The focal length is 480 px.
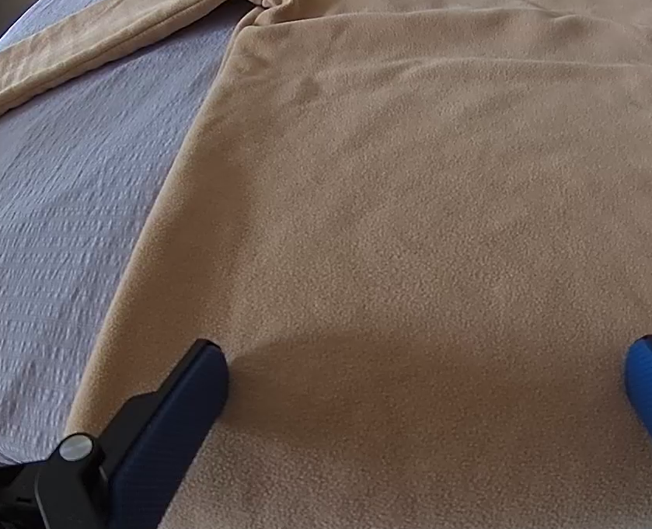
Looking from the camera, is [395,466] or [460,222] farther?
[460,222]

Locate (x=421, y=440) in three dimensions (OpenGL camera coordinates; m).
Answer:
(0.019, -0.039, -0.098)

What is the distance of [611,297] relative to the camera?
10.7 cm

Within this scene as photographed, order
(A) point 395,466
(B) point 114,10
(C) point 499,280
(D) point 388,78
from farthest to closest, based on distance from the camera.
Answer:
(B) point 114,10 > (D) point 388,78 > (C) point 499,280 > (A) point 395,466

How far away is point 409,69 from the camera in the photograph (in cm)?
17.7

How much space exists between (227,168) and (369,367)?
8.3 centimetres

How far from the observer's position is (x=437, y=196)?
13.7 centimetres

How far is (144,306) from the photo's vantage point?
0.126 metres

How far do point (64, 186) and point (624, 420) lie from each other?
0.673 feet

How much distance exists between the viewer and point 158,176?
6.52 inches

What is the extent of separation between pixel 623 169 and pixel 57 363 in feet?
0.620

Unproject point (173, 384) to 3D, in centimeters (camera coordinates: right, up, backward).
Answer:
(-3.2, -2.5, -9.3)

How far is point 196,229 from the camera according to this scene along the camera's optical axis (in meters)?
0.141

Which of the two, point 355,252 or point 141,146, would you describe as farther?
point 141,146

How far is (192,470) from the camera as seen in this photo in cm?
10.2

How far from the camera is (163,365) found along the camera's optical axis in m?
0.118

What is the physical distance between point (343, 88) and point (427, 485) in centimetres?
14.4
